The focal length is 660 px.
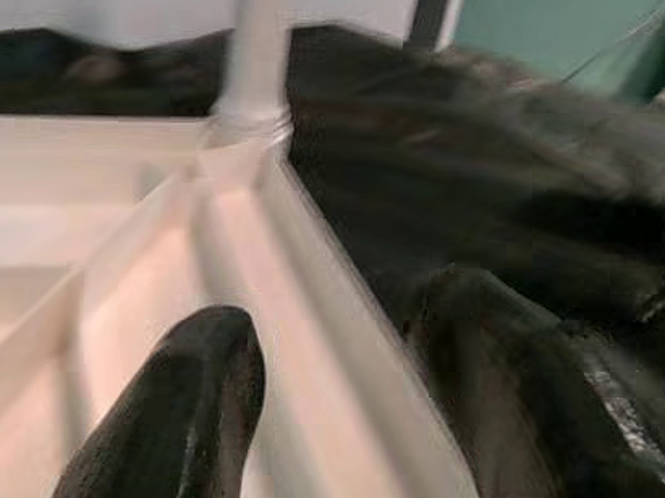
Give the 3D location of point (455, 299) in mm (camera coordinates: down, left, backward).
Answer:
(7, -16, -91)

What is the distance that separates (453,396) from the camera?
89 millimetres

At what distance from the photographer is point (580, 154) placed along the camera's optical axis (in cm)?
49.4

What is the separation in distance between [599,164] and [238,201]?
0.286 metres

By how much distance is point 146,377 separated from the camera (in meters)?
0.074

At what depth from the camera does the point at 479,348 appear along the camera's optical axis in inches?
3.23

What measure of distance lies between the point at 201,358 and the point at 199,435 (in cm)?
1.3

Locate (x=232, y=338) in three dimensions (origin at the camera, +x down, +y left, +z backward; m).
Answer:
(0.012, 0.013, -0.085)

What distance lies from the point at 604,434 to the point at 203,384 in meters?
0.040

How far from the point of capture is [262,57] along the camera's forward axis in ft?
1.177

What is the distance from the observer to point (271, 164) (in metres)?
0.356

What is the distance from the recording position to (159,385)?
72 mm

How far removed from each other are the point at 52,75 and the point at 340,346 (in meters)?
0.333

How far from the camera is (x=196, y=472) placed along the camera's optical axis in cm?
6.2

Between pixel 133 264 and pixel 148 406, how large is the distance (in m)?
0.230

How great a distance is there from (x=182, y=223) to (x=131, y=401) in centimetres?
24.7

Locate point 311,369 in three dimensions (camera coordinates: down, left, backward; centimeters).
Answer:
(4.6, 0.8, -25.1)

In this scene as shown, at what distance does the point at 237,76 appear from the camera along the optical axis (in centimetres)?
36.8
